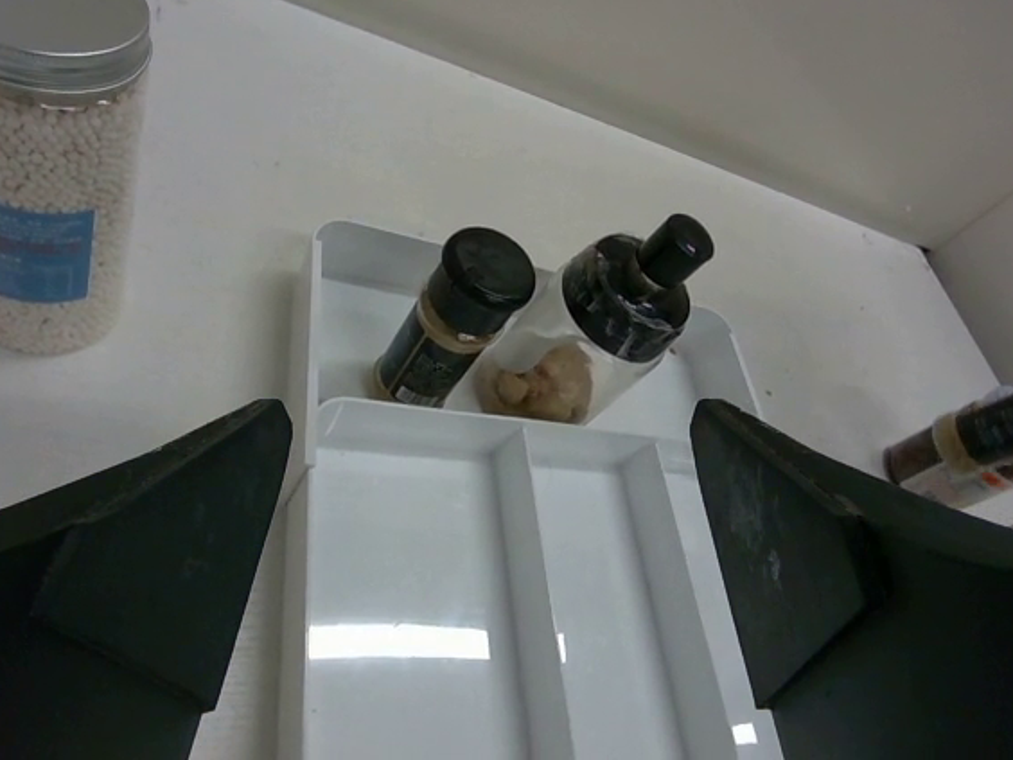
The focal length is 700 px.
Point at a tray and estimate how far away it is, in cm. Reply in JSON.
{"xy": [505, 581], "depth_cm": 32.2}
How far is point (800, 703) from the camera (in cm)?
9.5
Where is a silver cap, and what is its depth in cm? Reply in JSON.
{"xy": [45, 18], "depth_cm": 19.0}
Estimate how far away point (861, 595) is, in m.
0.077
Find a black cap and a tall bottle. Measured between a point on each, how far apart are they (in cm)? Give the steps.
Black cap: at (480, 282), depth: about 27.2 cm
Tall bottle: at (607, 315), depth: about 30.3 cm
Difference in the image plane: about 5.5 cm
Depth difference = 30.3 - 27.2 = 3.1 cm
Distance = sqrt(difference in the image plane^2 + depth difference^2) = sqrt(5.5^2 + 3.1^2) = 6.3 cm
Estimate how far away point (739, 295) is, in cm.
56.3
